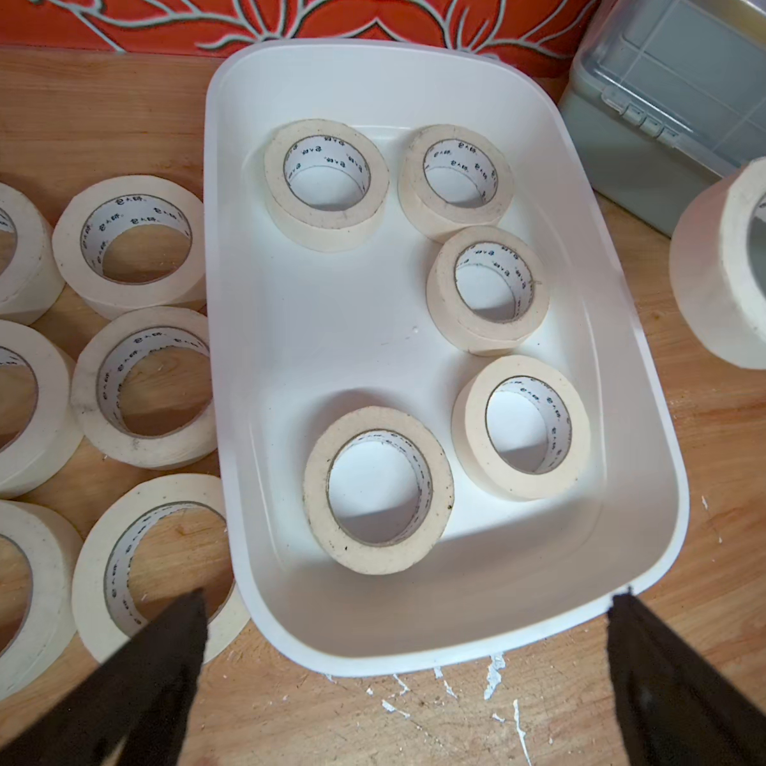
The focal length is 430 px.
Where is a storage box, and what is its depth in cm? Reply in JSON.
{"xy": [345, 332], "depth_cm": 39.4}
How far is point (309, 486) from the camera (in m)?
0.311
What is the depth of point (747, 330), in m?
0.244
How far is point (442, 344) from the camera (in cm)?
41.0
